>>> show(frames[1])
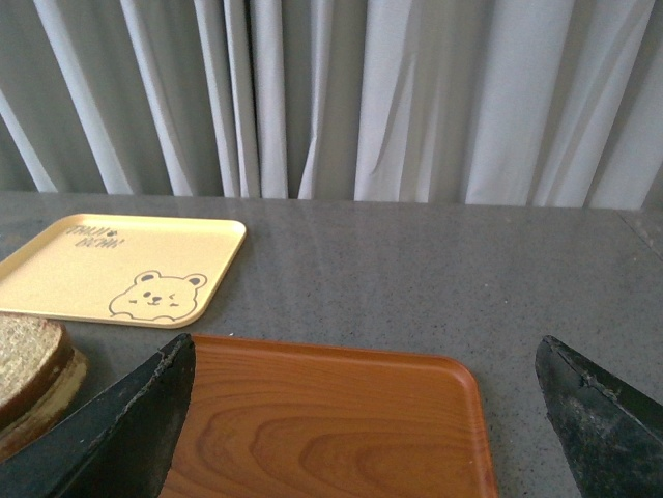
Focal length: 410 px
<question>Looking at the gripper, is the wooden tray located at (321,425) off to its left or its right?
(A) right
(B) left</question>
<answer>(B) left</answer>
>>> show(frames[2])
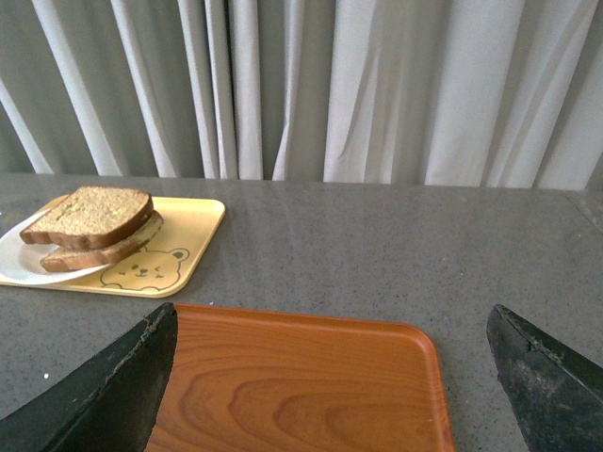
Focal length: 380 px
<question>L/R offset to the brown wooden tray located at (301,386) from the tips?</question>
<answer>0.8 cm left.</answer>
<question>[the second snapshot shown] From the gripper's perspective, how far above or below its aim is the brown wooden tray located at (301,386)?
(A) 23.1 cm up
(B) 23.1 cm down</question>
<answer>(B) 23.1 cm down</answer>
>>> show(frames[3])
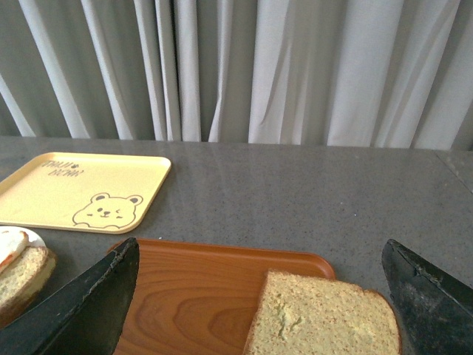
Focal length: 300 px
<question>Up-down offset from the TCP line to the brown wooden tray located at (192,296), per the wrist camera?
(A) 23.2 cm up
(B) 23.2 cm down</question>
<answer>(B) 23.2 cm down</answer>
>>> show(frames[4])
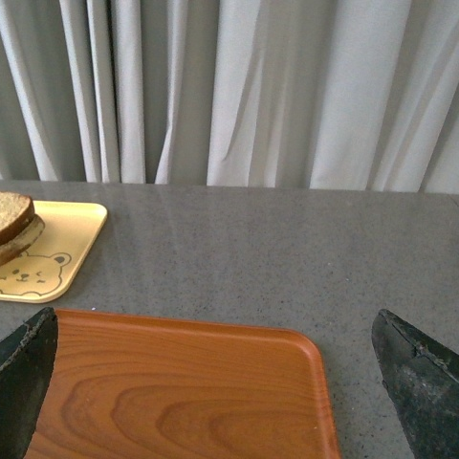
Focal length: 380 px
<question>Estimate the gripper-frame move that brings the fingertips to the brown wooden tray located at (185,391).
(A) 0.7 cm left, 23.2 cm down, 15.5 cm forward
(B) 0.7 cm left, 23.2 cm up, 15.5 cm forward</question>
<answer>(A) 0.7 cm left, 23.2 cm down, 15.5 cm forward</answer>
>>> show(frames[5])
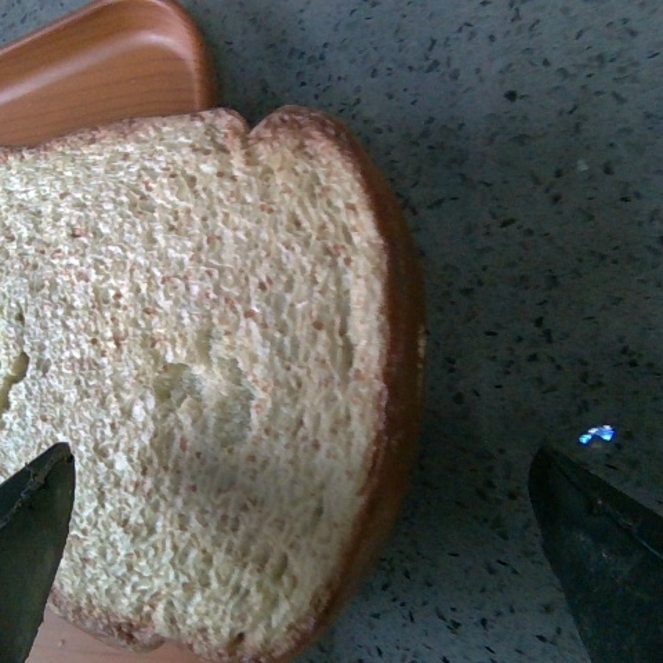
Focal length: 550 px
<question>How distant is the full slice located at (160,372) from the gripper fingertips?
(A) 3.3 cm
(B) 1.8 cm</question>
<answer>(A) 3.3 cm</answer>
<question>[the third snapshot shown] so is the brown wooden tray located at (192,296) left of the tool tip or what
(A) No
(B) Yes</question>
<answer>(B) Yes</answer>
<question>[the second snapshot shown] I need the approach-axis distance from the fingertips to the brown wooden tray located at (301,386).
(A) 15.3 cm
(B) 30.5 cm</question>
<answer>(A) 15.3 cm</answer>
